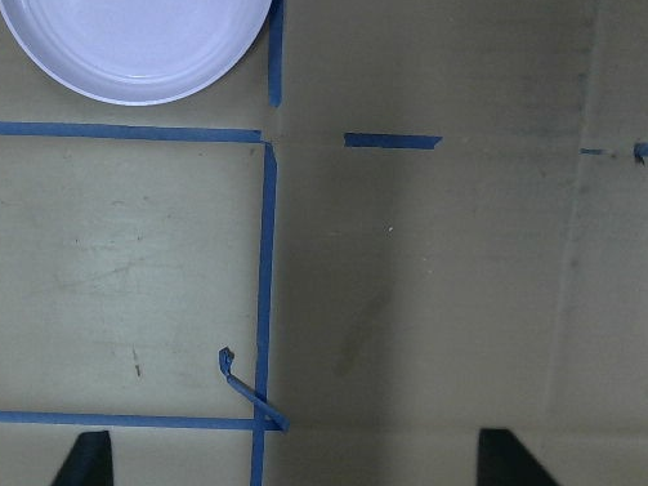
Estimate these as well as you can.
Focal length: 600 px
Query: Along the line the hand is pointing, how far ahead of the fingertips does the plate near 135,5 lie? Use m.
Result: 0.302
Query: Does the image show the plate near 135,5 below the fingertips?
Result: no
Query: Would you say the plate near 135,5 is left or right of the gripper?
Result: left
